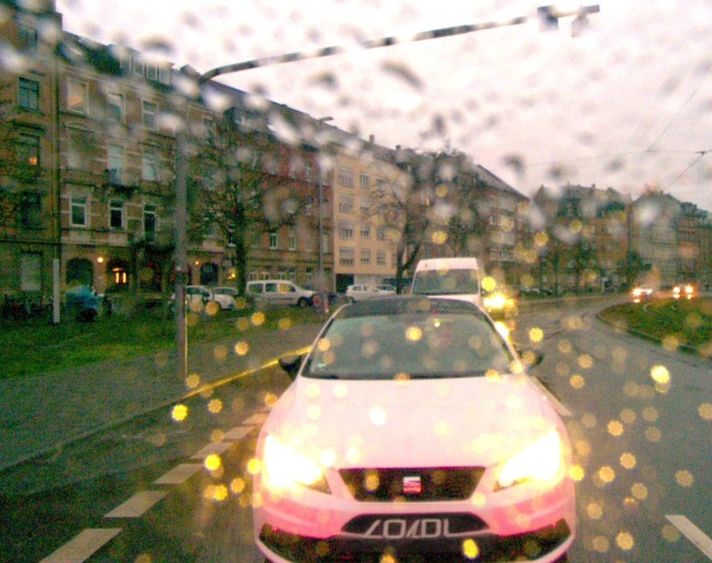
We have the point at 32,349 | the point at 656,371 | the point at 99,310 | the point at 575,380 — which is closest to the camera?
the point at 575,380

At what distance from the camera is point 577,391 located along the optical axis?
8.68 meters

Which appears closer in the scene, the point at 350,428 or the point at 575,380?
the point at 350,428

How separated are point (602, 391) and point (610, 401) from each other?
2.35 feet

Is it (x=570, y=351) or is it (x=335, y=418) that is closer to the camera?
(x=335, y=418)

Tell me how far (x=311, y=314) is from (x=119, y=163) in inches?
793

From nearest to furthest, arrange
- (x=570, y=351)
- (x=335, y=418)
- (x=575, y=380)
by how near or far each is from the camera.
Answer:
(x=335, y=418) < (x=575, y=380) < (x=570, y=351)

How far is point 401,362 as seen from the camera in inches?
226

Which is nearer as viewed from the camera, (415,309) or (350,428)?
(350,428)

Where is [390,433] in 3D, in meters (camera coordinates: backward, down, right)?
(-3.15, 0.83, 0.20)

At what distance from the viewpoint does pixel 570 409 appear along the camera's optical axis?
24.5ft

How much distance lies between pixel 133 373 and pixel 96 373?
0.64 metres

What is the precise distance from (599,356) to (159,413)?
29.6ft

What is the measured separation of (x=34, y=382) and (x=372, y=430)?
8899 mm

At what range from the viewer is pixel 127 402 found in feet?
29.4

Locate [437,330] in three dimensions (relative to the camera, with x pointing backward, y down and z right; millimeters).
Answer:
(-4439, 376, 649)

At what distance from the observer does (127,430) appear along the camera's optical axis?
7437mm

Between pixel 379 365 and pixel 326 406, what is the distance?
2200 mm

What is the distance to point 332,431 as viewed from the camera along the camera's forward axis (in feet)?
10.7

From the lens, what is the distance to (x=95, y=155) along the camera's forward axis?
3951cm

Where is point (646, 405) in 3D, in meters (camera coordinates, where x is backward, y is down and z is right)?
(-7.38, 1.64, 3.87)

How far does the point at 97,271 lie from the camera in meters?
39.5

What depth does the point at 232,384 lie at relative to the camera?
10812 mm
